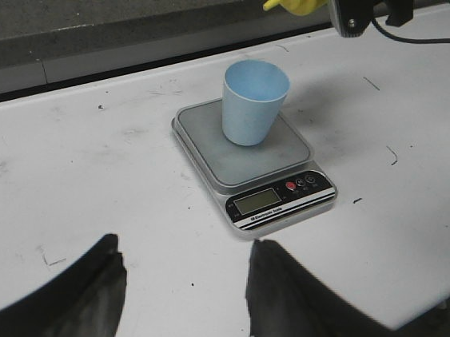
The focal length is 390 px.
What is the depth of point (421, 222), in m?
0.481
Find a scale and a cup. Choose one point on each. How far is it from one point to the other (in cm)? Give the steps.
Scale: pixel (268, 187), depth ≈ 46.9 cm
Cup: pixel (255, 88), depth ≈ 47.7 cm
Gap in the image plane ≈ 12.1 cm
Depth gap = 47.7 − 46.9 = 0.8 cm
Straight-line distance = √(gap in the image plane² + depth gap²) = √(12.1² + 0.8²) = 12.1 cm
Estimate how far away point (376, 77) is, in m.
0.674
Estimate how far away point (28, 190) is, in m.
0.467
